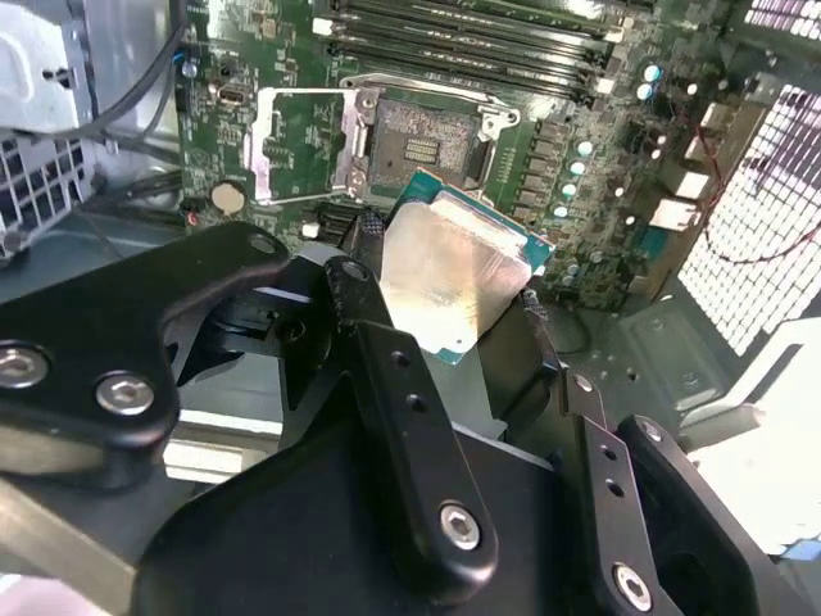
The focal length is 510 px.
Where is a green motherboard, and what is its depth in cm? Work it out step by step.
Position in the image: (548, 108)
Edges: (184, 155), (697, 155)
Size in pixels = 697 - 184 = 513 px
Real size ≈ 29.8 cm
Distance from the camera = focal length * real size / size in pixels = 510 * 29.8 / 513 = 29.6 cm
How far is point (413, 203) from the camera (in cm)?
13.2
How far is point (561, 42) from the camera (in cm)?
26.4
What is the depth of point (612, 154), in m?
0.30
